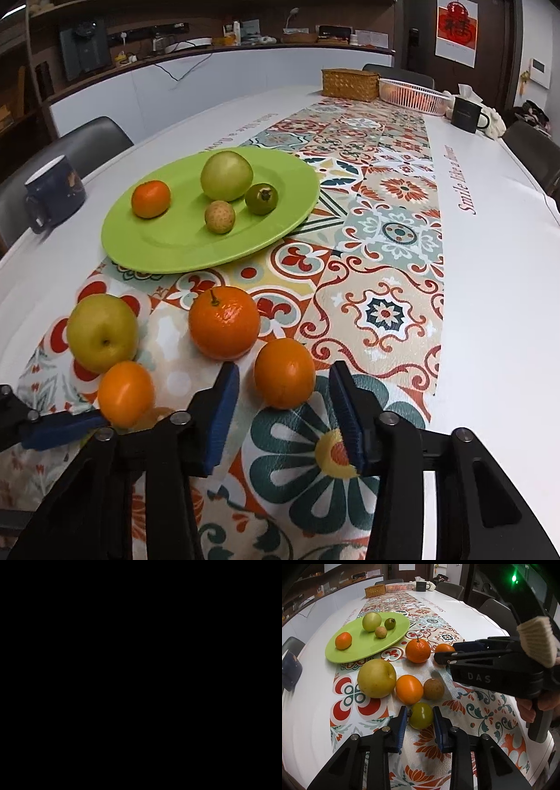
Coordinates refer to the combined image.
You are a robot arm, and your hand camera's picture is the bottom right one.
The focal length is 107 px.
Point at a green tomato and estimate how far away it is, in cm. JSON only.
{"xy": [421, 715], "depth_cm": 10.6}
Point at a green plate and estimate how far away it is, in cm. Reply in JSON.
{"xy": [351, 654], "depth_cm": 16.6}
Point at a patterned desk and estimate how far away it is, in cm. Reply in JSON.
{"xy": [462, 611], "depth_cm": 36.4}
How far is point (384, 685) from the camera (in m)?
0.114
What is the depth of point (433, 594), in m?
0.560
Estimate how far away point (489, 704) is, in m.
0.137
